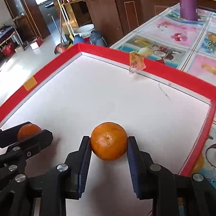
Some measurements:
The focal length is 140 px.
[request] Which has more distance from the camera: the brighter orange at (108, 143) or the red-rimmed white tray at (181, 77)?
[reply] The farther one is the red-rimmed white tray.
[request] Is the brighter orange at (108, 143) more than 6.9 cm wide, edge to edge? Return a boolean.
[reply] False
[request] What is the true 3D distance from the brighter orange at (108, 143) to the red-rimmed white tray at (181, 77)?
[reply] Around 12.5 cm, point to point.
